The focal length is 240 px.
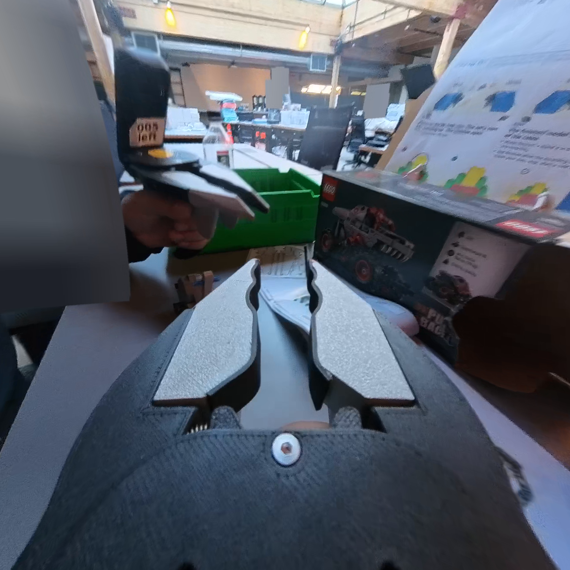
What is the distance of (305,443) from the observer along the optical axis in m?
0.05

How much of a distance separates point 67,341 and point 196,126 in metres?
3.89

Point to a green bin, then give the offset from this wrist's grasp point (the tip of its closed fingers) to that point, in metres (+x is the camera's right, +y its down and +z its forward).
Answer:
[277,210], offset (-0.012, -0.115, 0.260)

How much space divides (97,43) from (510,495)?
5.81 meters

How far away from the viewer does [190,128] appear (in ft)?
10.55

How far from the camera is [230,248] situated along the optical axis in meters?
0.44

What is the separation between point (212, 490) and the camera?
0.04 metres

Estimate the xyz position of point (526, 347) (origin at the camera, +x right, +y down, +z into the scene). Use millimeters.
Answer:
(239, 61, 236)

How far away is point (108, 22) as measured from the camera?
14.490ft

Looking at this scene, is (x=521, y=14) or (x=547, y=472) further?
(x=521, y=14)

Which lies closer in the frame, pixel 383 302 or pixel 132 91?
pixel 132 91

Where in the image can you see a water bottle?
(217,145)

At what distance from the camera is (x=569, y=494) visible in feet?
0.54

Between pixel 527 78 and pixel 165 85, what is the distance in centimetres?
43.1

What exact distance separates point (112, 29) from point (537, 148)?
7.31 metres

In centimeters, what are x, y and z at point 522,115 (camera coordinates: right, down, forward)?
(29.3, -20.8, 29.5)

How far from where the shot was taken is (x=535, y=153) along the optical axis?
28.0 centimetres

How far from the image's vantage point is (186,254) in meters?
0.33

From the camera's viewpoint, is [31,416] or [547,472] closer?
[547,472]
